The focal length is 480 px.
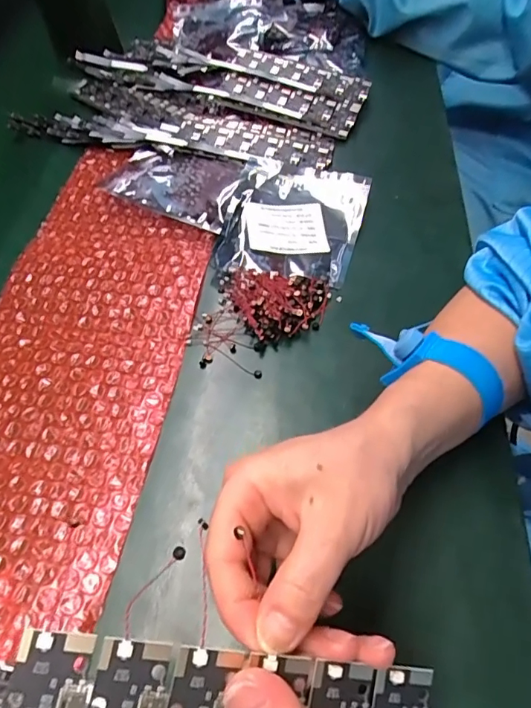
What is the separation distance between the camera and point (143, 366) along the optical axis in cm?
30.5

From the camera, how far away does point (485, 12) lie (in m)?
0.49

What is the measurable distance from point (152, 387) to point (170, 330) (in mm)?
44

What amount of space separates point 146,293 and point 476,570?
0.847 feet

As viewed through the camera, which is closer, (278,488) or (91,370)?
(278,488)

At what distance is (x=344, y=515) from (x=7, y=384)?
0.23 meters

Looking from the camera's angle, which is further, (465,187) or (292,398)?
(465,187)

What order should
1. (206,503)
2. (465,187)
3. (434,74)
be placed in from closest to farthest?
(206,503)
(434,74)
(465,187)

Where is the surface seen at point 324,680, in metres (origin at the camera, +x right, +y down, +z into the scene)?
(0.019, 0.105, 0.155)

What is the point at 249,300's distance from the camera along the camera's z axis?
322 millimetres

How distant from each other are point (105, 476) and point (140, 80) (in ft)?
1.33

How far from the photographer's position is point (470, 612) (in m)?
0.23

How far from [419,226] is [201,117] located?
22.5cm

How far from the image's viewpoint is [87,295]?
0.33 metres

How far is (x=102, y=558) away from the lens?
0.792 feet

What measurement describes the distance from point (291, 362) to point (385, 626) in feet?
0.50

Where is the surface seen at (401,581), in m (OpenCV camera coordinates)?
(0.069, 0.115, 0.243)

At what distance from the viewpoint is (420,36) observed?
1.696 feet

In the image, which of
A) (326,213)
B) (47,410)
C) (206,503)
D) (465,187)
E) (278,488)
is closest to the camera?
(278,488)

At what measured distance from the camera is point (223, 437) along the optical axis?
279 millimetres

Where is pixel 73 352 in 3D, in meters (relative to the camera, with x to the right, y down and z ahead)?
(-0.125, -0.001, 0.312)

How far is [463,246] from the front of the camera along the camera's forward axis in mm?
355

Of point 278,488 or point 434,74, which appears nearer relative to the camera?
point 278,488
